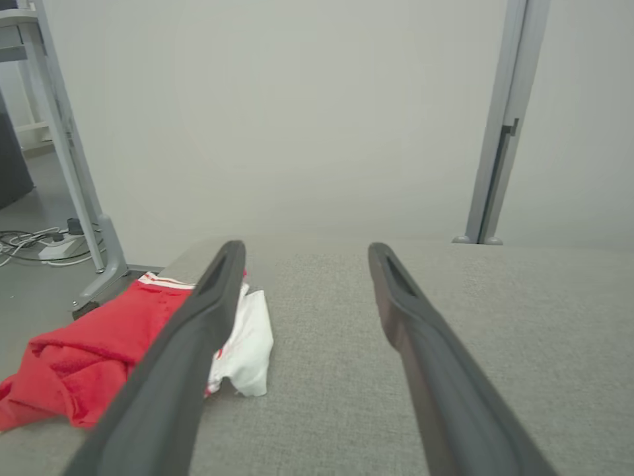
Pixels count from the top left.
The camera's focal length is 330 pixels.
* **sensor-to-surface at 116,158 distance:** 31.8 inches.
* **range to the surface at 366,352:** 11.0 inches.
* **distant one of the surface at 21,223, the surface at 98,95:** The surface at 21,223.
